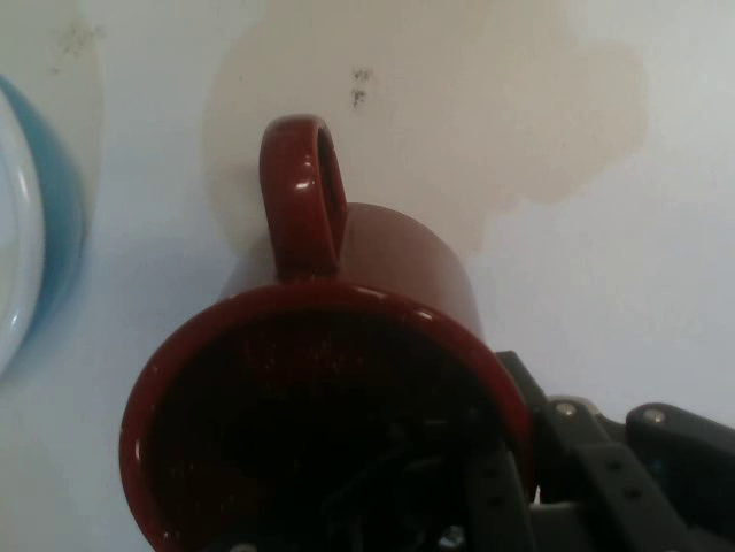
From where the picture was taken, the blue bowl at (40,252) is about 25.3 cm away.
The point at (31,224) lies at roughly 24.7 cm from the camera.
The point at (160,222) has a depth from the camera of 28.3 cm.
